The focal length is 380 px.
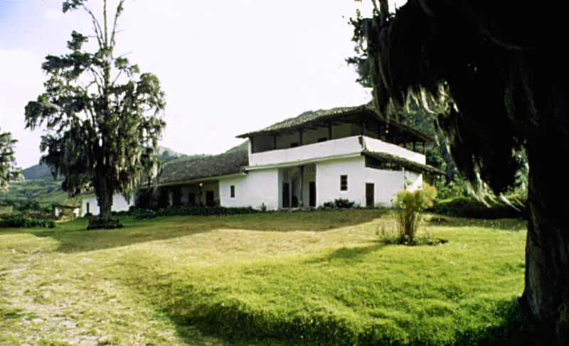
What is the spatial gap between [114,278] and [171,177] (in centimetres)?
2869

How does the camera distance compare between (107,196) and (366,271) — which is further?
(107,196)

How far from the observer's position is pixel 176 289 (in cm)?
724

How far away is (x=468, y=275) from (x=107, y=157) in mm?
18374

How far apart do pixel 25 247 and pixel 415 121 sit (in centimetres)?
3685

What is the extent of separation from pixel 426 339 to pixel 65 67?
21.3 meters

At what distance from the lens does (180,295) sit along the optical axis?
22.6ft

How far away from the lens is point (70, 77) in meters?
19.7

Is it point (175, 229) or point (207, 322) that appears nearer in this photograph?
point (207, 322)

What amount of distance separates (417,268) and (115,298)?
225 inches

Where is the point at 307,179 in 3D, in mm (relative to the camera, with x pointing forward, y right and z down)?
(28375, 1732, 480)

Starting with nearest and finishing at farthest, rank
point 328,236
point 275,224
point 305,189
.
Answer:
point 328,236
point 275,224
point 305,189

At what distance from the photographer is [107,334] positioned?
213 inches

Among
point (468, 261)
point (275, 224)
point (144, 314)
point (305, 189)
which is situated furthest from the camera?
point (305, 189)

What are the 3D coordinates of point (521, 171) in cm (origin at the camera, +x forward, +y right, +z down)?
(552, 346, -2)

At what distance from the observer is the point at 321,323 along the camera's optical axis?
5262 mm

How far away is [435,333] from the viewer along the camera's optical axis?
4.73 metres

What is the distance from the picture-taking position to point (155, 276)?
827 centimetres

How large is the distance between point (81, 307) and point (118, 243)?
7644 millimetres

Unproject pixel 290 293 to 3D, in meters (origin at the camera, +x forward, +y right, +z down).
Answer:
(6.30, 0.10, 2.01)

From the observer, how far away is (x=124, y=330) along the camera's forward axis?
559 centimetres

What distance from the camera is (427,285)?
6.22 m

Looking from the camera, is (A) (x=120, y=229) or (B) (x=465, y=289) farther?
(A) (x=120, y=229)
